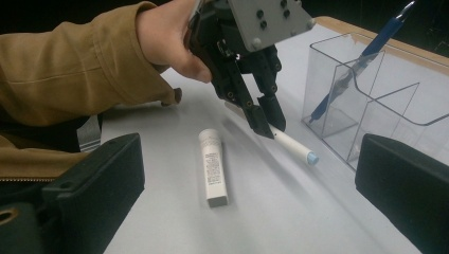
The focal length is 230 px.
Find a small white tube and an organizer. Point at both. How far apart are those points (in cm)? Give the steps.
Small white tube: pixel (210, 137), depth ≈ 26.2 cm
Organizer: pixel (399, 82), depth ≈ 21.9 cm
Difference in the image plane ≈ 19.2 cm
Depth difference = 26.2 - 21.9 = 4.3 cm
Straight-line distance = √(difference in the image plane² + depth difference²) = √(19.2² + 4.3²) = 19.7 cm
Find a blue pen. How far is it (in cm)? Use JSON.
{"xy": [369, 55], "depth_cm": 22.0}
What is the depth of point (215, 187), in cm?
21.5
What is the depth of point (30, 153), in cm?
29.3
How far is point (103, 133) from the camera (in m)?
0.327
